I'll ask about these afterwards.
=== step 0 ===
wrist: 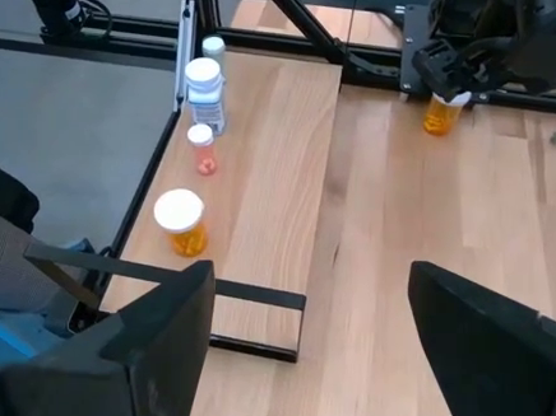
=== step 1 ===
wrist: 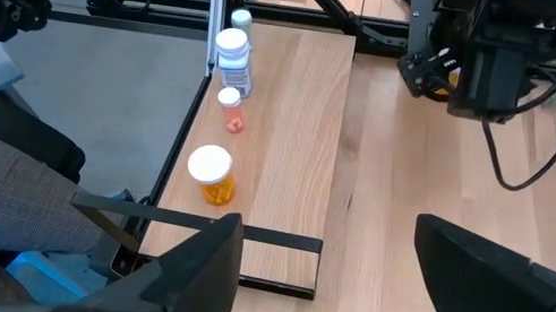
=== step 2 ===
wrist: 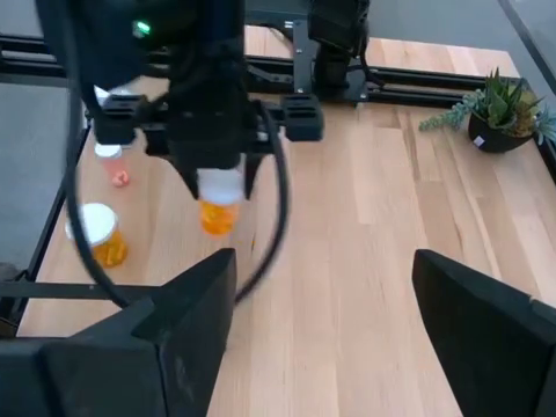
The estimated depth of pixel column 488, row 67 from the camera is 74 cm.
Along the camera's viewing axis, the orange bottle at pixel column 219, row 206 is 37 cm out.
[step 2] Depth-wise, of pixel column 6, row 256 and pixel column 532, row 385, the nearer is pixel column 532, row 385.
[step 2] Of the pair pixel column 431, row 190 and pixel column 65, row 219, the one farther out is pixel column 431, row 190.
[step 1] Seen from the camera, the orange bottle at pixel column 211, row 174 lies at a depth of 38 cm.
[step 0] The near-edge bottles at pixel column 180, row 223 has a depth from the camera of 37 cm.
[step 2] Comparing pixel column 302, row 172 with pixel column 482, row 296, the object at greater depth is pixel column 302, row 172.
